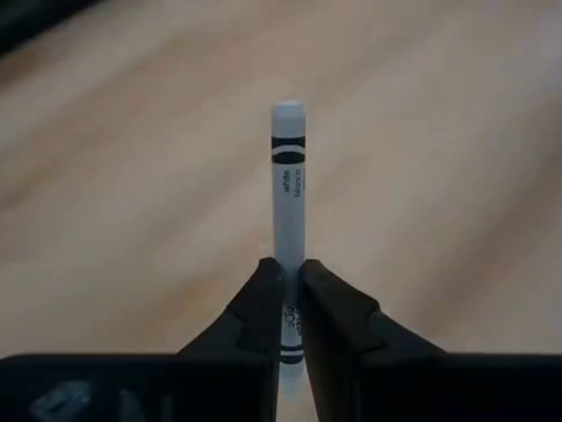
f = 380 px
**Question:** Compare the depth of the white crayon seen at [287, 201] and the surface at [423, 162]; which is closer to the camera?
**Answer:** white crayon seen at [287, 201]

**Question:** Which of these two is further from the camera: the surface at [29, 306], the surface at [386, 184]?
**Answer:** surface at [386, 184]

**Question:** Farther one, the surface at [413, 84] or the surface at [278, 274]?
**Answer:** surface at [413, 84]

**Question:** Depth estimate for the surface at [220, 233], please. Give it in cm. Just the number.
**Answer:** 19.5

